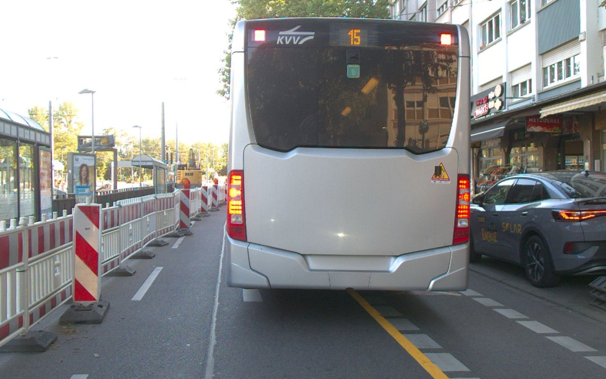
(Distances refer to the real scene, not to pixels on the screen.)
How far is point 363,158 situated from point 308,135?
1.97ft

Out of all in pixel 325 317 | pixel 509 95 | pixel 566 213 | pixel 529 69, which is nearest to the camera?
pixel 325 317

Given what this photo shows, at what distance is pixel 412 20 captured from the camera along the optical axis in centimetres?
649

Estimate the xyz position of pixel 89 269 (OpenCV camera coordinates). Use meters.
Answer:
(-2.33, 0.83, 6.87)

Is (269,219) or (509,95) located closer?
(269,219)

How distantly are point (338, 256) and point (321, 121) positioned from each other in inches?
50.7

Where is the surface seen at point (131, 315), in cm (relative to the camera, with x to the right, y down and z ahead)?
(-188, 132, 689)

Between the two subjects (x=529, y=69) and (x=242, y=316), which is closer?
(x=242, y=316)

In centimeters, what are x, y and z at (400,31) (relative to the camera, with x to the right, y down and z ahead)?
(98, -151, 630)

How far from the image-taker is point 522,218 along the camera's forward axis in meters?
9.70

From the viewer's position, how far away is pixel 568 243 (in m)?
8.52

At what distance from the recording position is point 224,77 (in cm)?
4456

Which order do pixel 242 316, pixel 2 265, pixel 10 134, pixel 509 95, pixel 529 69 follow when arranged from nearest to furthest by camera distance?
pixel 2 265
pixel 242 316
pixel 10 134
pixel 529 69
pixel 509 95

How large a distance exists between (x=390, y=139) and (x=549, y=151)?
60.7 ft

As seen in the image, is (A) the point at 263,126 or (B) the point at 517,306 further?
(B) the point at 517,306

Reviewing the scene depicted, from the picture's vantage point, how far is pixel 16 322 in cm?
531

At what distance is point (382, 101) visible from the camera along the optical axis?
630 centimetres

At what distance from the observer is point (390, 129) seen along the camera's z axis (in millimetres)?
6298

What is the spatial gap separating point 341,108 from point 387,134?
517mm

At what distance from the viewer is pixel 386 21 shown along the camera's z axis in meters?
6.29

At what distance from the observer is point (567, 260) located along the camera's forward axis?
28.1 feet

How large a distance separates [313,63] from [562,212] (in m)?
4.39

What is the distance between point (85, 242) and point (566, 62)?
1894 centimetres
